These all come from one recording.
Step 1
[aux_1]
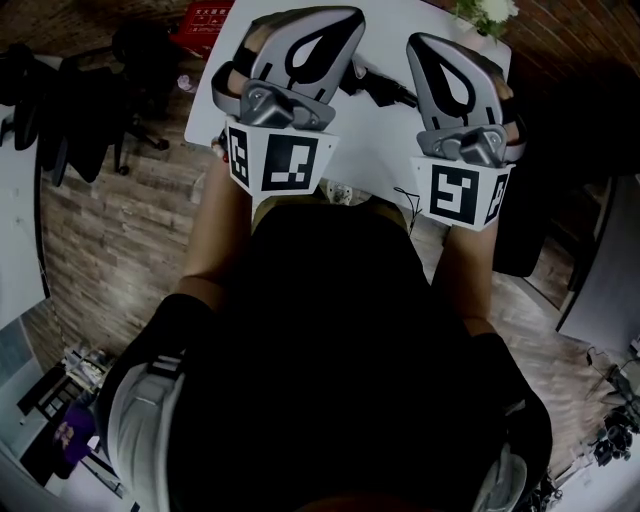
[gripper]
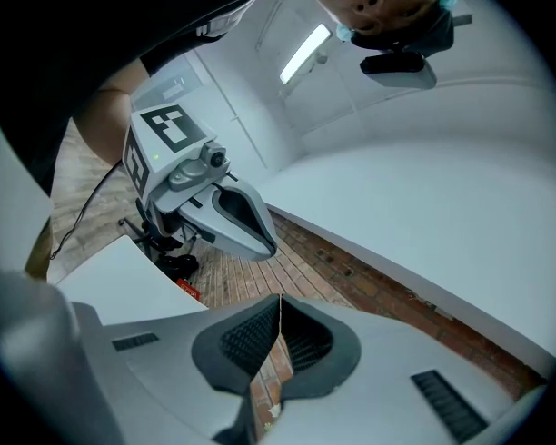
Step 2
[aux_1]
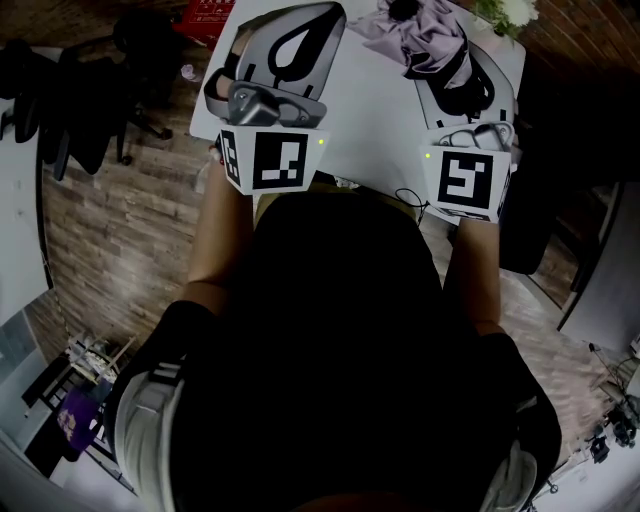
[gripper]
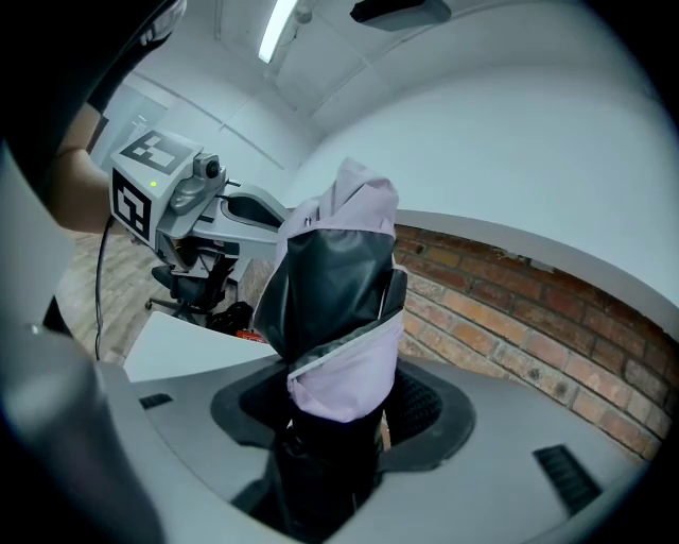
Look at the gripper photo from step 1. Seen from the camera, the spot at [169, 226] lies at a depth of 13.0 centimeters.
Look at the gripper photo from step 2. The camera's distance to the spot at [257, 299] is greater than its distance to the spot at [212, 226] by 126.8 centimeters.
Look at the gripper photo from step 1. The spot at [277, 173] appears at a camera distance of 250.1 centimeters.
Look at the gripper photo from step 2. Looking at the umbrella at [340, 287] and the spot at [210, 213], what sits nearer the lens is the umbrella at [340, 287].
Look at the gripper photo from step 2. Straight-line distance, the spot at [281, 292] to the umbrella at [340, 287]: 3.3 centimeters.
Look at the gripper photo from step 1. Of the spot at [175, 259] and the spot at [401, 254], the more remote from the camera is the spot at [175, 259].
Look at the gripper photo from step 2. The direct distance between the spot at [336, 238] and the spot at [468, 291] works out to 44.5 centimeters.
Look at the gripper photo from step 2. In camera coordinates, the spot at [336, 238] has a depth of 7.6 centimeters.
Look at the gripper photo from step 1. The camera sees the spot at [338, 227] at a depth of 54.6 centimeters.
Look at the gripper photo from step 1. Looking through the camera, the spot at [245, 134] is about 235.5 centimeters away.
